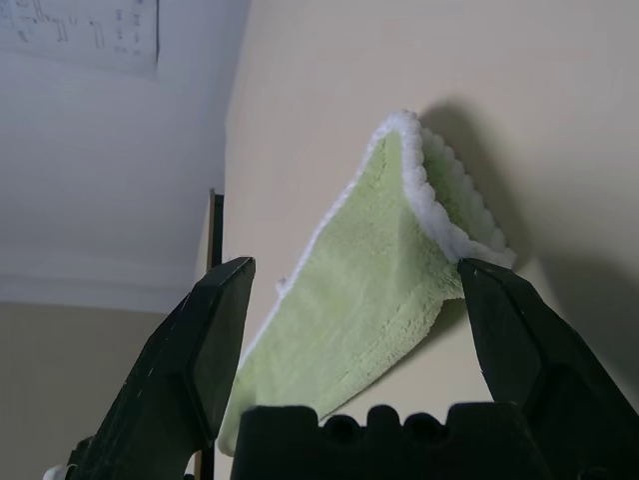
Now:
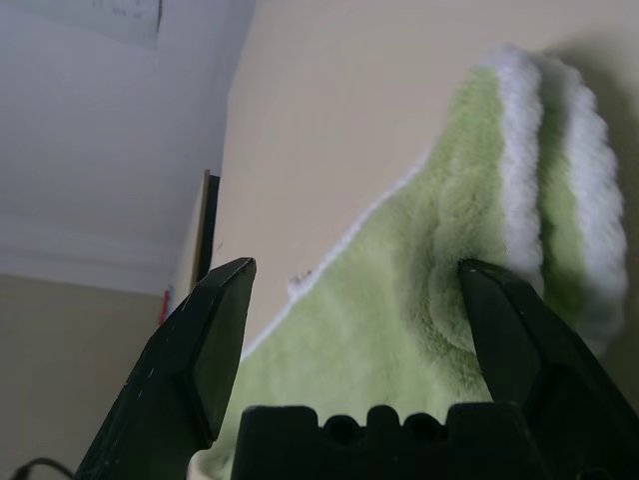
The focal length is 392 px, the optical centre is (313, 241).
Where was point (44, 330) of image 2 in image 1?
[66, 354]
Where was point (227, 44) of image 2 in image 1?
[220, 72]
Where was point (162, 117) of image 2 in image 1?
[165, 144]
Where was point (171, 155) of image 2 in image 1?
[176, 178]
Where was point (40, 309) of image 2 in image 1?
[61, 334]
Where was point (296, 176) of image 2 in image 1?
[281, 195]
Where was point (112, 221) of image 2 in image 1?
[124, 245]
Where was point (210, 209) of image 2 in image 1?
[215, 227]
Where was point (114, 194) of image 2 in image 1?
[124, 219]
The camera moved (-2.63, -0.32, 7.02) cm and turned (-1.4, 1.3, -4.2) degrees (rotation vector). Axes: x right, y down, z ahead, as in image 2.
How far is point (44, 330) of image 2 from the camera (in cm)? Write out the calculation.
In image 1: (66, 354)
Lens distortion: small
Without the rotation = (66, 354) rotated by (1.4, -1.3, 4.2) degrees = (48, 326)
Disparity in x = 48 - 44 = 4 px, too small to triangulate
Depth by eye ≈ 206.2 cm
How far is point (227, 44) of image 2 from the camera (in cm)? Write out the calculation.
In image 1: (220, 72)
Lens distortion: small
Without the rotation = (220, 72) rotated by (1.4, -1.3, 4.2) degrees = (223, 53)
Disparity in y = 53 - 44 = 9 px, too small to triangulate
Depth by eye ≈ 132.6 cm
